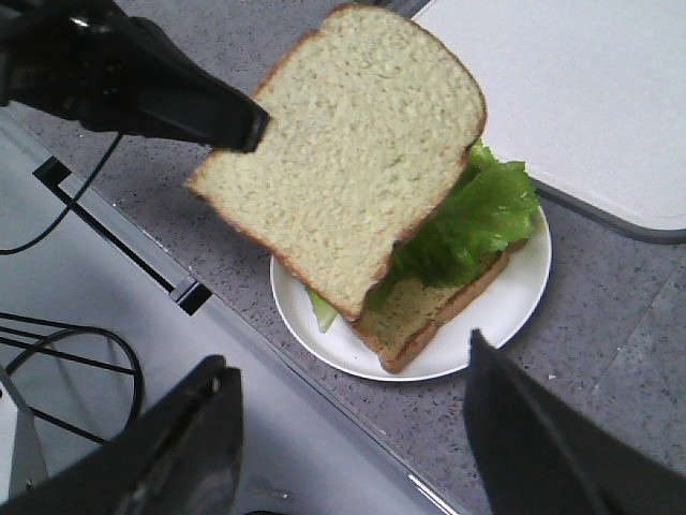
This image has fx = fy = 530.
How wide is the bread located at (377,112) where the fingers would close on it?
10.7 cm.
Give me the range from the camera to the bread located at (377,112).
25.6 cm.
